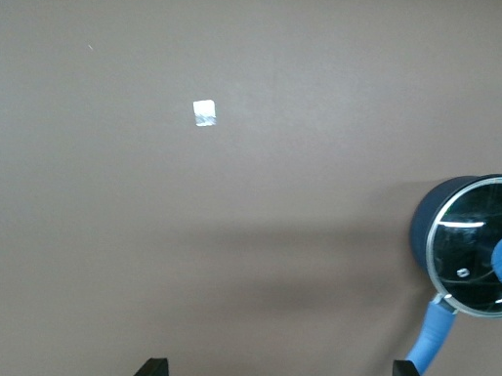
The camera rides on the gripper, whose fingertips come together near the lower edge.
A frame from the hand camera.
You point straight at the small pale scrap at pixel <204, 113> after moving 12cm left and 18cm up.
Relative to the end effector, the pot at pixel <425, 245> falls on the right.
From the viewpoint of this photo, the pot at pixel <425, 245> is 45cm away.
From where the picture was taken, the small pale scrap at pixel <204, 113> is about 49cm away.
